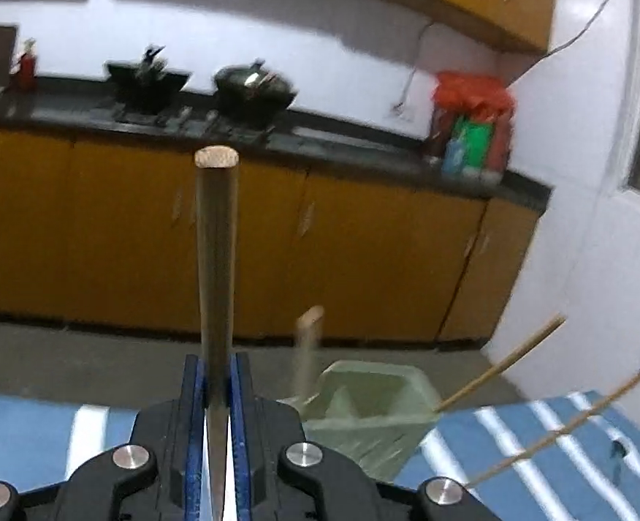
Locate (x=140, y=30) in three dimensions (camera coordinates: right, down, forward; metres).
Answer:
(-0.707, -0.974, 1.604)

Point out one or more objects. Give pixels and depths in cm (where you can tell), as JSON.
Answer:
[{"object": "pale green perforated holder", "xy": [364, 419], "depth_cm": 31.8}, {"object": "wooden chopstick", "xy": [216, 255]}]

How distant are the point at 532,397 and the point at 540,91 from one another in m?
1.448

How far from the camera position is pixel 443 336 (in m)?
2.057

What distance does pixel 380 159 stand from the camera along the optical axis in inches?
68.62

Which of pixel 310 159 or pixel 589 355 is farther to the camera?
pixel 589 355

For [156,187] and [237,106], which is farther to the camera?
[237,106]

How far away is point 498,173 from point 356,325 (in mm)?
1093

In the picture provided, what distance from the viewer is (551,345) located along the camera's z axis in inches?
72.36

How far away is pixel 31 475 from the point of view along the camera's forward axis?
12.05 inches

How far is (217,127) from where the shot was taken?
1481 millimetres

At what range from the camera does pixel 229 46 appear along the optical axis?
176.4cm

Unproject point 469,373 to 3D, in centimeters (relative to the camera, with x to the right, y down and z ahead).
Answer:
(71.3, 51.2, 197.9)

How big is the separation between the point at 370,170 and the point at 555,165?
101.5cm

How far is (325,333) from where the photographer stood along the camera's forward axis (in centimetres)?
181.9

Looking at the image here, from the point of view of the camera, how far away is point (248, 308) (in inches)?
65.03

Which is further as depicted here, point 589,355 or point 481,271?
point 481,271

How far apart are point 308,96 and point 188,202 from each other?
0.887 m
